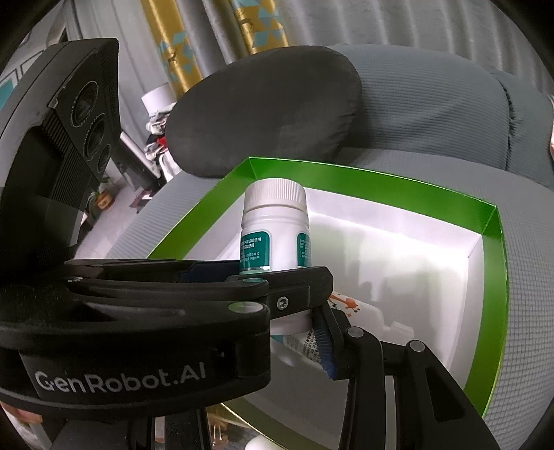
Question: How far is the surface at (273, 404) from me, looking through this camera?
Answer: 12.5 cm

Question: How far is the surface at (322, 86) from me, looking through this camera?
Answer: 22.6 cm

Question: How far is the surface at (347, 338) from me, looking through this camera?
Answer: 7.1 cm

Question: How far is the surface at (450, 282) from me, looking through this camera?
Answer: 14.3 cm

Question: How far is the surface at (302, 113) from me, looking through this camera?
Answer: 24.2 cm

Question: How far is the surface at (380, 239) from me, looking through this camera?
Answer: 19.7 cm

